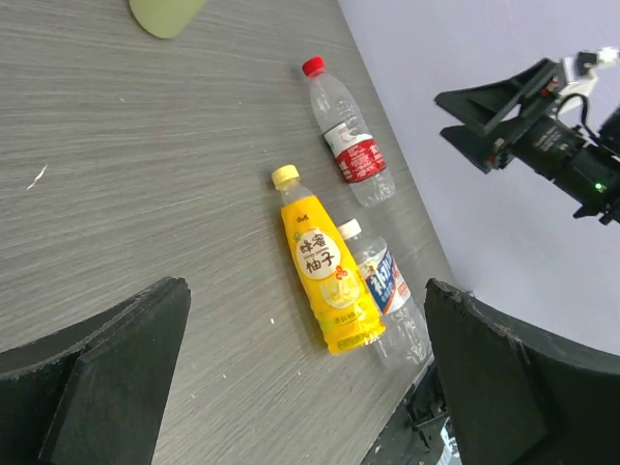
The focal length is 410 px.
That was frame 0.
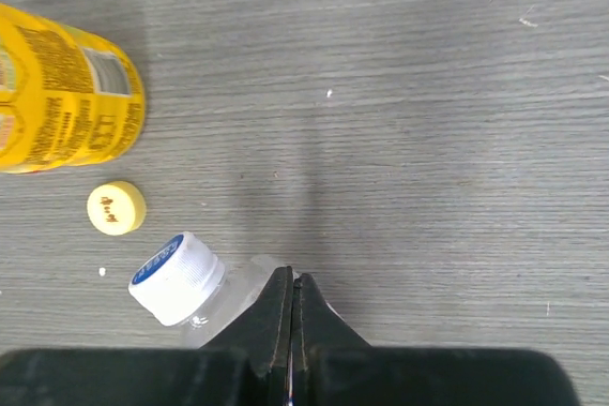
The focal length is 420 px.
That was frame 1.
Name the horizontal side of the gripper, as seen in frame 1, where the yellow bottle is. Left
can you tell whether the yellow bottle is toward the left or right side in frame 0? Left
